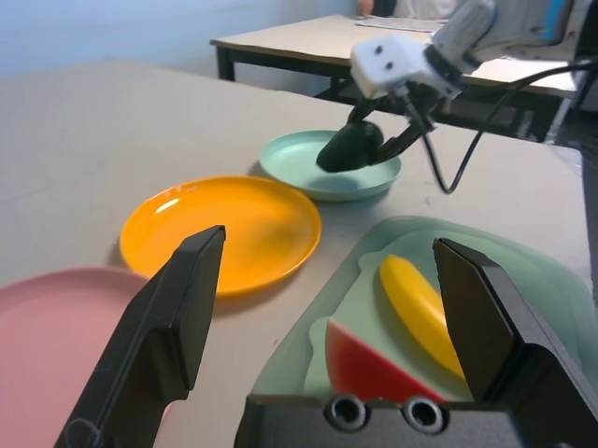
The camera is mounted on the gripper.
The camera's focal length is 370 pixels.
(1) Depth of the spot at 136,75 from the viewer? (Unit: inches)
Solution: 37.1 in
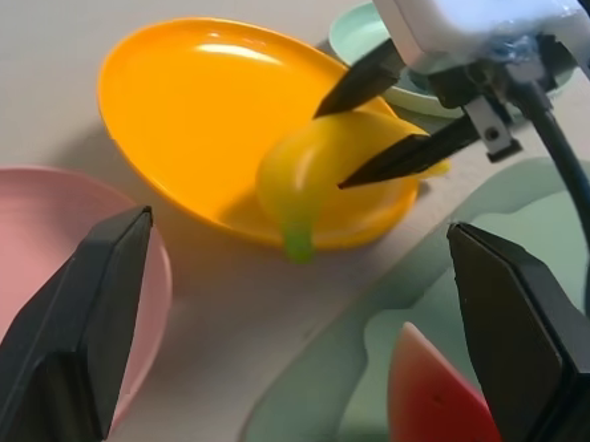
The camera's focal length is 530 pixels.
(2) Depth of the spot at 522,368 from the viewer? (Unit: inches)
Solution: 3.7 in
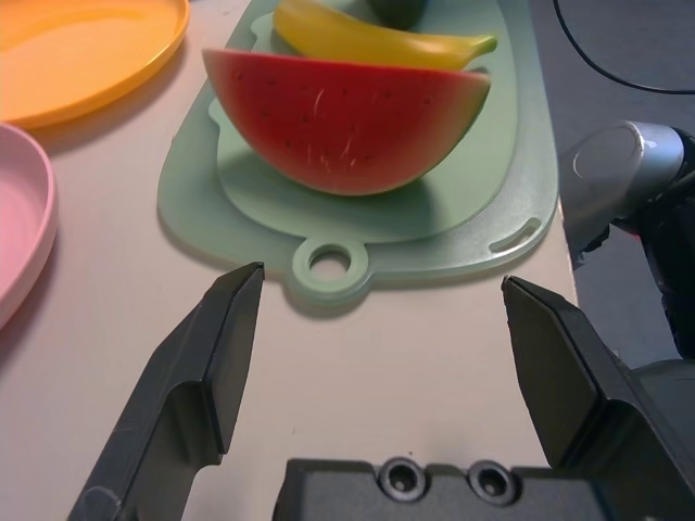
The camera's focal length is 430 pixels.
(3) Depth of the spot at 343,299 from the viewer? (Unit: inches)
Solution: 6.5 in
